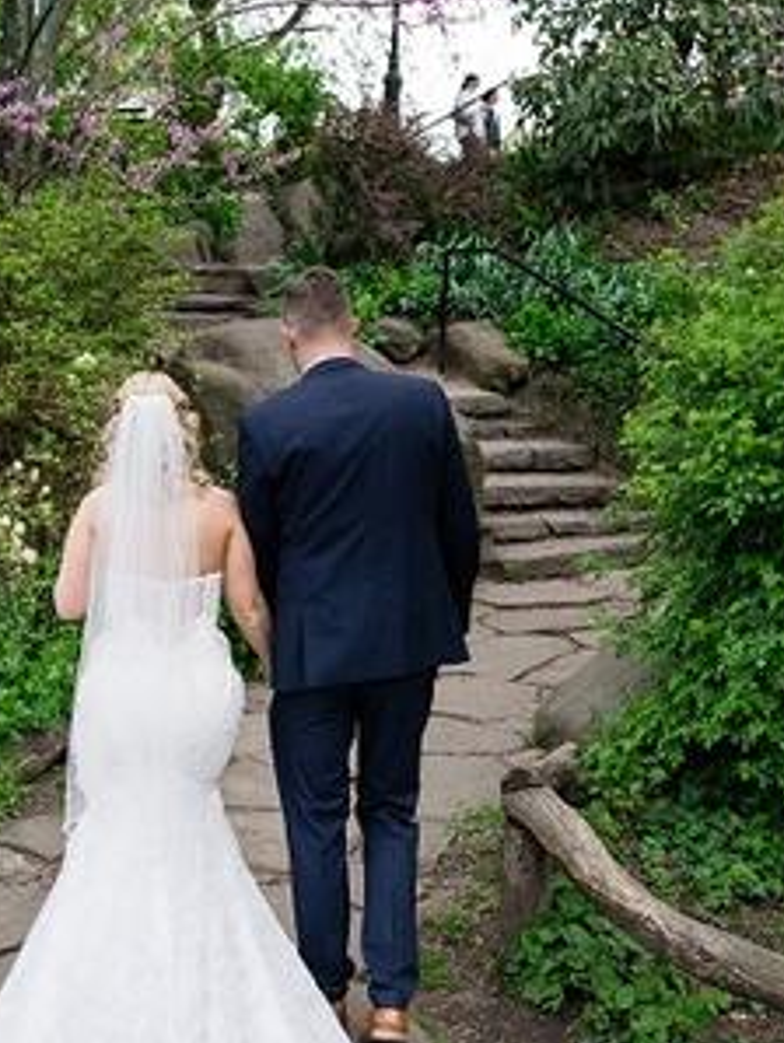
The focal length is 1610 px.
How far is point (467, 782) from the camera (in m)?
6.180
